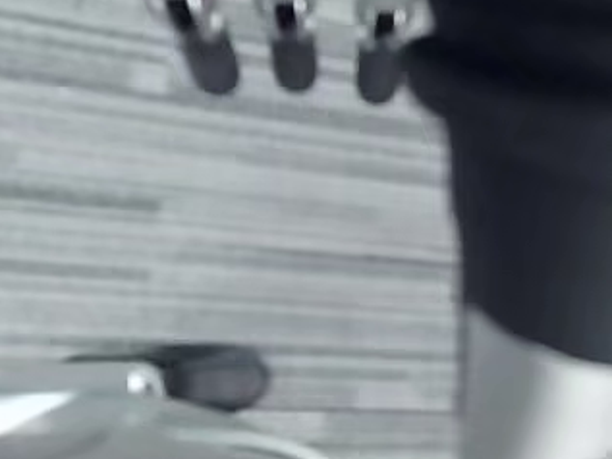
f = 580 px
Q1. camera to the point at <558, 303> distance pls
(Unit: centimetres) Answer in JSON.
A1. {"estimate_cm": 6.1}

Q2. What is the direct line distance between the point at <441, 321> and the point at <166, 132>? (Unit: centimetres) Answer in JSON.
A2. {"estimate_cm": 37.7}

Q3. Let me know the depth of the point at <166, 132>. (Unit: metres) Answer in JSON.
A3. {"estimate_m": 0.663}

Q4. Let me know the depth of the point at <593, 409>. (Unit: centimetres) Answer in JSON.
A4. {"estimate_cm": 6.7}

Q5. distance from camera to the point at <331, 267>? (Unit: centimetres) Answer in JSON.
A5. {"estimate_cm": 66.5}

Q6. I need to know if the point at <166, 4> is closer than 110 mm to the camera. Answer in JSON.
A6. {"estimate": false}

